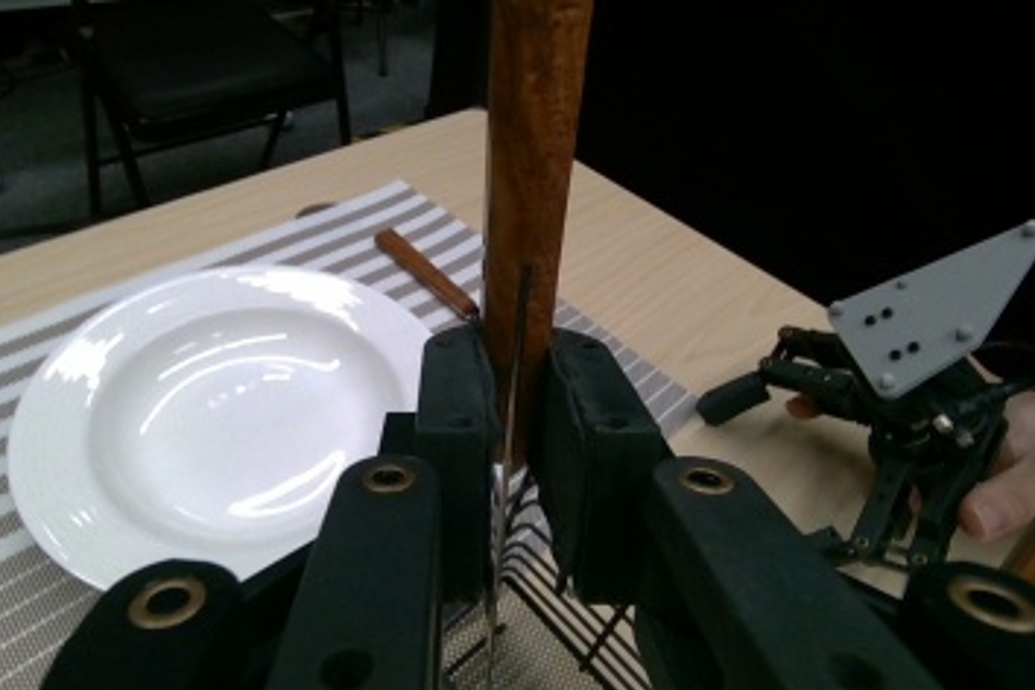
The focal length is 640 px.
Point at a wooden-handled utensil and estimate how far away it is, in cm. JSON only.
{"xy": [539, 144], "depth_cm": 7.8}
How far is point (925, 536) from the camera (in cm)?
27.3
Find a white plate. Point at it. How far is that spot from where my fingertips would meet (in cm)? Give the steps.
Where the fingertips would meet: at (513, 393), depth ≈ 11.4 cm
White plate: at (203, 396), depth ≈ 34.2 cm
Ahead = object depth - fingertip depth = 34.2 - 11.4 = 22.8 cm
Right of the fingertips ≈ -14.8 cm
Down from the fingertips ≈ 1.7 cm
Distance = sqrt(ahead^2 + right^2 + down^2) = sqrt(22.8^2 + (-14.8)^2 + 1.7^2) = 27.2 cm
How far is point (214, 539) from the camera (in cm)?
28.4
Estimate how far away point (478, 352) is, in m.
0.098
